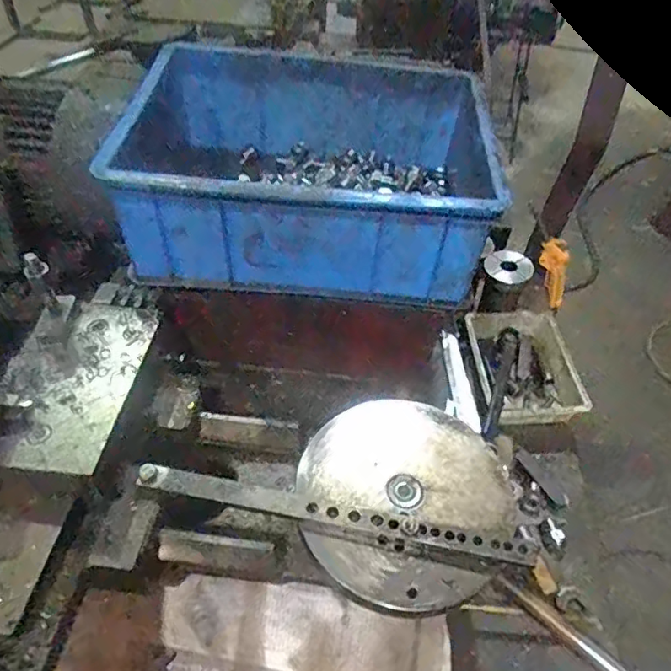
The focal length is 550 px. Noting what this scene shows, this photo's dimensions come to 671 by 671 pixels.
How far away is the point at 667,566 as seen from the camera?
1341 millimetres

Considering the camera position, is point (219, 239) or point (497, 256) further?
point (497, 256)

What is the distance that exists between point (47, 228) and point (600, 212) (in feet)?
7.490

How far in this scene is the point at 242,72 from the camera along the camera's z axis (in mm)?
735

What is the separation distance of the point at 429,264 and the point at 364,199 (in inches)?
4.63

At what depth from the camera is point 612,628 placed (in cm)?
124.6

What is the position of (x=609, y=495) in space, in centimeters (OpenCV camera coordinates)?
(75.7, 44.2, 152.2)

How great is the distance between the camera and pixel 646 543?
1.403m

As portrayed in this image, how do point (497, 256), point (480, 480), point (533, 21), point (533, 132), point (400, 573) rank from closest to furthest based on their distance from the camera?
point (400, 573)
point (480, 480)
point (497, 256)
point (533, 21)
point (533, 132)

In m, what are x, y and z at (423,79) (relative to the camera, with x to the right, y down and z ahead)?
(0.118, -0.344, 0.739)

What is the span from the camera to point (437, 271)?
59.9 cm

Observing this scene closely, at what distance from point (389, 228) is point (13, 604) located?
444mm

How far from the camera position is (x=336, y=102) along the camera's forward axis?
2.526 ft

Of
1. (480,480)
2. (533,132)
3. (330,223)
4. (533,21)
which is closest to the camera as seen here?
(480,480)

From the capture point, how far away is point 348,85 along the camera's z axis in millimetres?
752

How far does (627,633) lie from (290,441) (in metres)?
1.138

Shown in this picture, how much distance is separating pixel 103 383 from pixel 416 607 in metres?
0.326

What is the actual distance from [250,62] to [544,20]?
2.616ft

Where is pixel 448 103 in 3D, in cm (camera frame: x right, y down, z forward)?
(15.5, -31.7, 75.0)

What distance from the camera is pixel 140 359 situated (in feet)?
1.710

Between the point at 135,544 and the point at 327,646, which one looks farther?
the point at 327,646

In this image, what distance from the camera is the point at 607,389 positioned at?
1.880 m

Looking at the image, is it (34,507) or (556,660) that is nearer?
(34,507)
